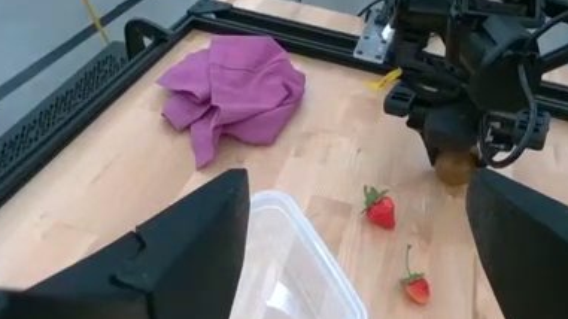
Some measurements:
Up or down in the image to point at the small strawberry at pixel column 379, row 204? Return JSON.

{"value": "down"}

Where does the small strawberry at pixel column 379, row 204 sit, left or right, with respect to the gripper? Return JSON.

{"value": "right"}

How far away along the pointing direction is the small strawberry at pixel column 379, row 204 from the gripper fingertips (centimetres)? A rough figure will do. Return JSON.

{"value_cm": 37}

